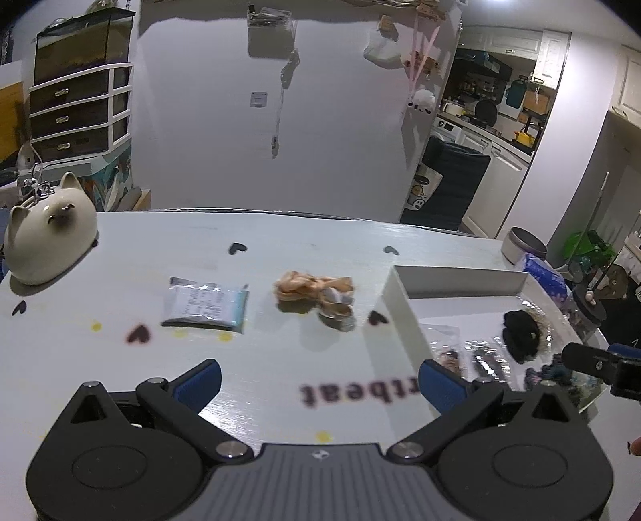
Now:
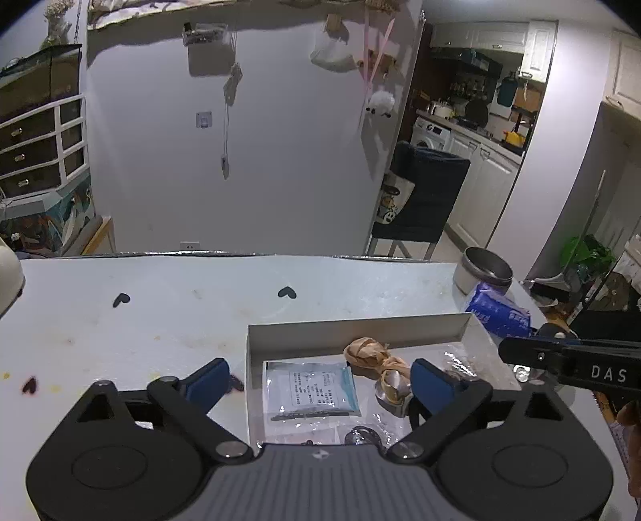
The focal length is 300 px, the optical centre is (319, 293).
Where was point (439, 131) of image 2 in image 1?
[450, 128]
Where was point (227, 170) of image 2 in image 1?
[276, 149]
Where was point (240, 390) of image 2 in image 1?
[383, 322]
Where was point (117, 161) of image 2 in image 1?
[162, 133]
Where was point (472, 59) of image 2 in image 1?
[485, 61]
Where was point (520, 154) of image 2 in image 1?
[529, 154]
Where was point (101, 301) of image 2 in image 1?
[212, 249]
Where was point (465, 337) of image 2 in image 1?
[523, 292]
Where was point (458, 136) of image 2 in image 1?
[470, 134]
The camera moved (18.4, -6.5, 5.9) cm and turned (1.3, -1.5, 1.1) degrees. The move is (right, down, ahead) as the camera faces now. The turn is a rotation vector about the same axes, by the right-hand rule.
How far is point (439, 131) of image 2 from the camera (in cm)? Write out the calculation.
Match in image 1: (450, 128)
Lens distortion: too large to triangulate
Estimated depth ≈ 225.2 cm
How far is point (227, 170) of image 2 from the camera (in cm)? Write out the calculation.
Match in image 1: (276, 149)
Lens distortion: too large to triangulate
Estimated depth ≈ 96.3 cm
